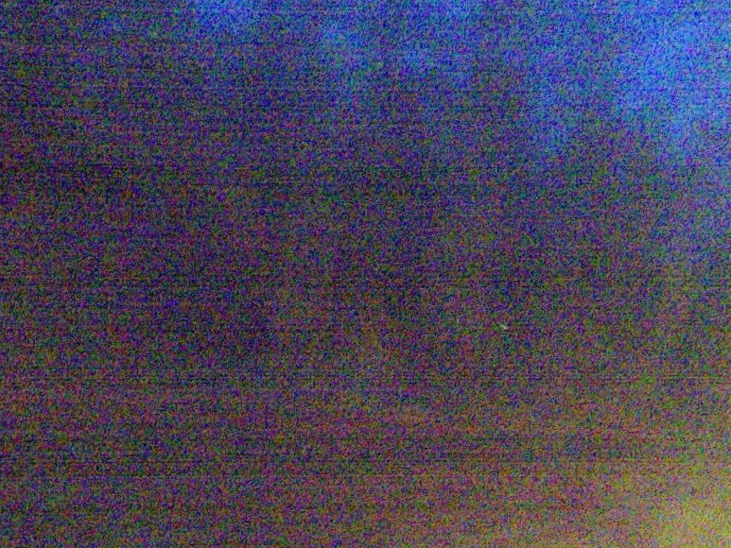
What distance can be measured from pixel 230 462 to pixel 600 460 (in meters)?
3.15

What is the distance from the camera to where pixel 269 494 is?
5100 mm

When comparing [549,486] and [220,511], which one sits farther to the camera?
[549,486]

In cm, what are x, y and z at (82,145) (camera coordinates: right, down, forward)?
(-187, -81, 658)

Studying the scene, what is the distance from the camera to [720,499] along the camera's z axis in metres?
6.89

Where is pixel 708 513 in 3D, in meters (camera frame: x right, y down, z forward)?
(2.52, 1.68, 6.60)

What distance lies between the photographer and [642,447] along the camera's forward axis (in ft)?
29.7

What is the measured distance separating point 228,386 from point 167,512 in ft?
17.0

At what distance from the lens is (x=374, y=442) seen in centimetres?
699

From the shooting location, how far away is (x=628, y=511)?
611cm

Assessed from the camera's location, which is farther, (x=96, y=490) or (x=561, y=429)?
(x=561, y=429)

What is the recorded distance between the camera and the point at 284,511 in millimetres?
4914

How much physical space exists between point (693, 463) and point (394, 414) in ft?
8.54

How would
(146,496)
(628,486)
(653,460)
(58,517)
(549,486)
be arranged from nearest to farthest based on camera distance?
1. (58,517)
2. (146,496)
3. (549,486)
4. (628,486)
5. (653,460)

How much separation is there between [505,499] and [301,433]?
1.64 meters

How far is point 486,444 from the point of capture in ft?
24.7

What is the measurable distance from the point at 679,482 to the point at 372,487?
9.80ft

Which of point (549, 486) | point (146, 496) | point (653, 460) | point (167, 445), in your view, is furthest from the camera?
point (653, 460)

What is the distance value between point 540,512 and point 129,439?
8.53ft

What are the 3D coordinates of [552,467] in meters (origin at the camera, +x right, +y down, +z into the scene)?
(1.36, 1.35, 6.63)

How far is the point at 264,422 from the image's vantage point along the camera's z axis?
22.4ft

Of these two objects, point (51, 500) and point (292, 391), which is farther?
point (292, 391)

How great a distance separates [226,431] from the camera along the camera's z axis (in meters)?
6.49
